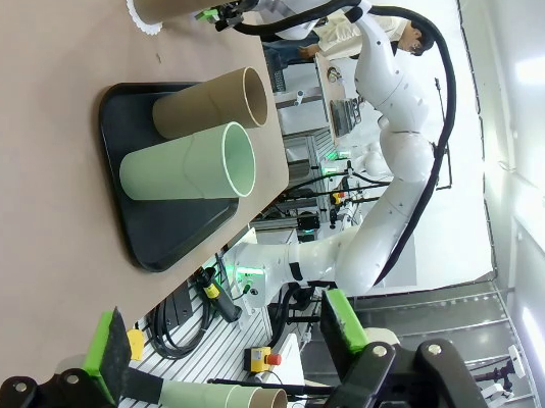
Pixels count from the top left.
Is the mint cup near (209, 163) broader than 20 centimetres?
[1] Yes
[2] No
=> [2] No
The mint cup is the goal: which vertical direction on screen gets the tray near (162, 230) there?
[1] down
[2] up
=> [2] up
